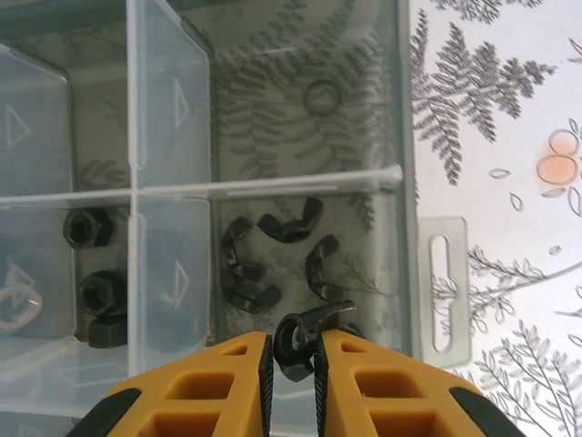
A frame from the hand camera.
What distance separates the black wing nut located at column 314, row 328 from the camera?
3.5 inches
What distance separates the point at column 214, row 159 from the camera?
6.2 inches
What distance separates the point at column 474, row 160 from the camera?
5.4 inches
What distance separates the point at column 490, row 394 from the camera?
5.4 inches
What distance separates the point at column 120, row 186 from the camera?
6.5 inches
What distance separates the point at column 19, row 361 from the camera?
5.5 inches
